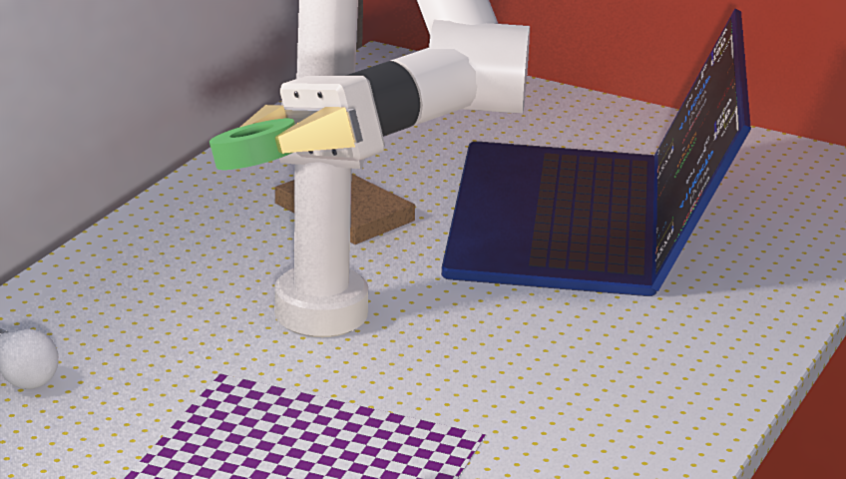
Length of the straight line joining the laptop at (601, 196) and point (365, 60), in feet? Answer in JSON.

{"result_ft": 1.5}

Tell me the distance from the camera to point (652, 98). In feet, please. Answer in JSON.

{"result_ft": 7.7}

How far does point (281, 149) sit from point (598, 157), in feet? Answer in JSON.

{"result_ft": 2.8}

Along the camera's viewing axis, how much farther is point (598, 157) than point (712, 173), in feet? Answer in JSON.

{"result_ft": 1.0}

What distance separates the laptop at (601, 196) from the camera, in feet? Answer in JSON.

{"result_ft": 6.9}

Point (365, 60) vs point (281, 149): is the first one nearer the camera? Answer in JSON.

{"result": false}

Say whether point (332, 303) sits closer to the lens than point (763, 464) does. Answer in JSON.

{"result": true}

Point (712, 173) is how far from point (332, 303), in feet? Answer in JSON.

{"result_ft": 1.2}

